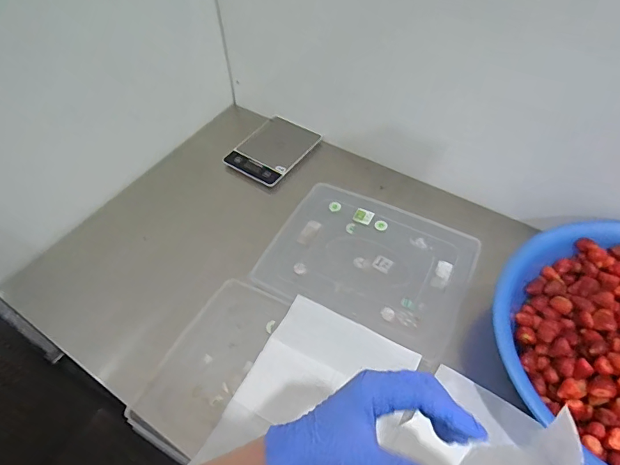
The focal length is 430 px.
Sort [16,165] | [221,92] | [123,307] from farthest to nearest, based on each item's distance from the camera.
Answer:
[221,92]
[123,307]
[16,165]

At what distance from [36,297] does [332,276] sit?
0.54 m

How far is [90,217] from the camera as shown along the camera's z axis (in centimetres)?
87.5

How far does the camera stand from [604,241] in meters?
0.68

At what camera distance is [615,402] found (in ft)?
1.81

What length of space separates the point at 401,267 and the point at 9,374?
0.64m

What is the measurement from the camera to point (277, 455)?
32.0 cm

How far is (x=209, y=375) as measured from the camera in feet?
2.24

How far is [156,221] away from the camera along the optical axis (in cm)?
86.5

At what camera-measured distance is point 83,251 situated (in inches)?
32.77

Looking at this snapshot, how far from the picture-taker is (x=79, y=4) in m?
0.60

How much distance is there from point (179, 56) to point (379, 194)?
0.50m

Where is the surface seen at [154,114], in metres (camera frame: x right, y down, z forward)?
(-0.322, -0.245, 0.884)

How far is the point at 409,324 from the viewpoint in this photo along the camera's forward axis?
2.288 feet

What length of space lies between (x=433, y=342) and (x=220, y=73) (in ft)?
2.40

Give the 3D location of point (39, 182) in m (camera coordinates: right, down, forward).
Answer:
(-0.473, -0.088, 0.748)

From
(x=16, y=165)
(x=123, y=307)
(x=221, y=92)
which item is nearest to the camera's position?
(x=16, y=165)

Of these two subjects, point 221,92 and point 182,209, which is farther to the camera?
point 221,92

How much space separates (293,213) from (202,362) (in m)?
0.33

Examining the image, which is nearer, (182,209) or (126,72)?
(126,72)

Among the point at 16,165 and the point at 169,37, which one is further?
the point at 169,37

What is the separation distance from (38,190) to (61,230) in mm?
122

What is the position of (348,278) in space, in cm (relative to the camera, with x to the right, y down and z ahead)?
(6.9, 8.3, 76.5)
